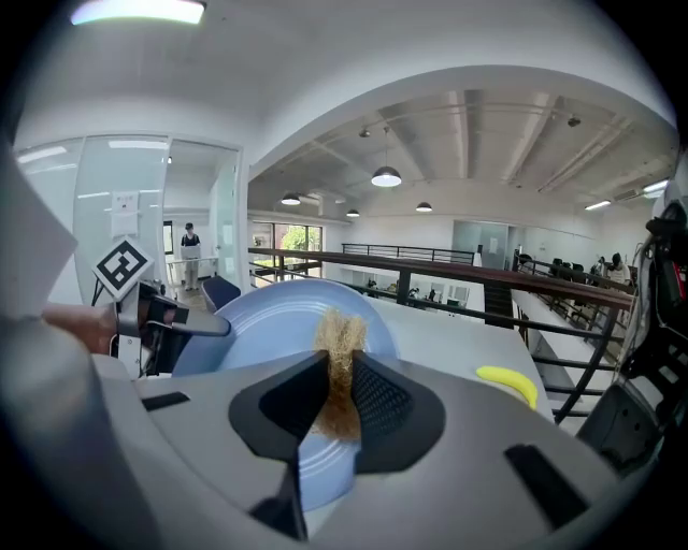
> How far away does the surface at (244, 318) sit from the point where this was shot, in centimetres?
21.5 centimetres.
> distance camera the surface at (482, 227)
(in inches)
188.4 inches.
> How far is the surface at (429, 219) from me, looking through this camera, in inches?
225.9 inches.
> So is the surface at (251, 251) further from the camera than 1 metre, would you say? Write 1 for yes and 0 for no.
1
